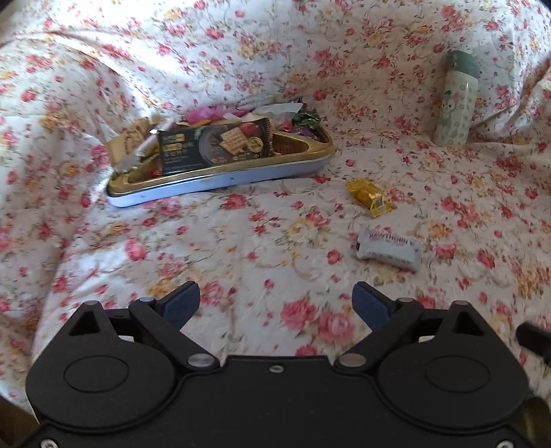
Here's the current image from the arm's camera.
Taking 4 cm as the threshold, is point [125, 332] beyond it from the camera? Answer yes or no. Yes.
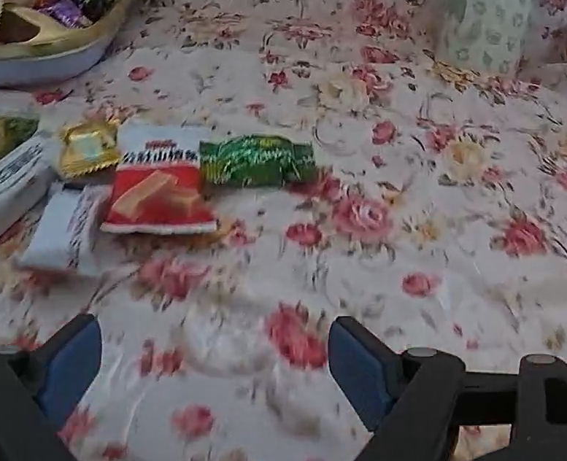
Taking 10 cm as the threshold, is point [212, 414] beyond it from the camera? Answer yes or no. Yes.
